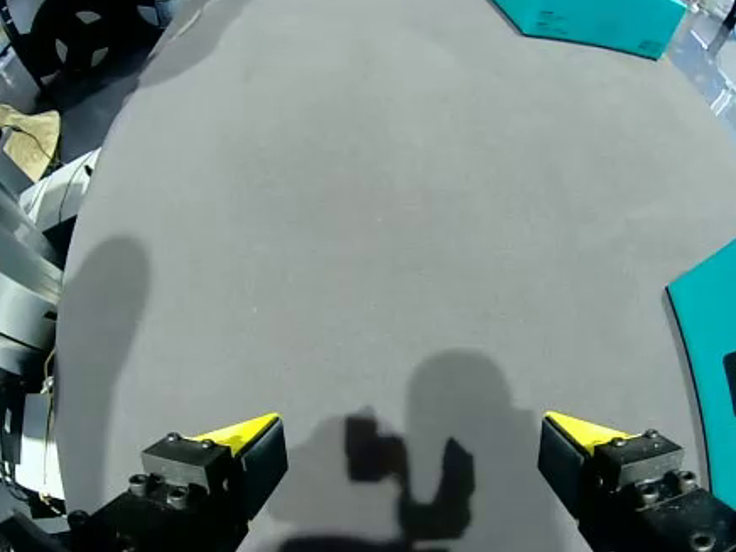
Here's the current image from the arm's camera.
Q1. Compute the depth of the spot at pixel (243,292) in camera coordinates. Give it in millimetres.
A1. That's 273mm.

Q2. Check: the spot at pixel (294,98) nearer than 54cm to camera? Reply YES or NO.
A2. YES

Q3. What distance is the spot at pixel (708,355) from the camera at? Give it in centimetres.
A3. I'd estimate 19.0cm.

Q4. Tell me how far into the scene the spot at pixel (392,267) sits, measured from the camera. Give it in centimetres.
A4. Roughly 27.2cm.

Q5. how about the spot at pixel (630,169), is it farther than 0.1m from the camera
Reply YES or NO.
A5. YES

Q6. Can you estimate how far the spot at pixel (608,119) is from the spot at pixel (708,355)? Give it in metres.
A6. I'd say 0.297m.

